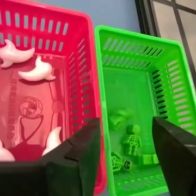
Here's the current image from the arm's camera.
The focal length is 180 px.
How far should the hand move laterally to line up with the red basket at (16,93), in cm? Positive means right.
-9.8
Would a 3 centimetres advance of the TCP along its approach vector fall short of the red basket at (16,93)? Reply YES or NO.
YES
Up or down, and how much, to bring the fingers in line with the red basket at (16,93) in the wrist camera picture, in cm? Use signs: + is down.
-0.1
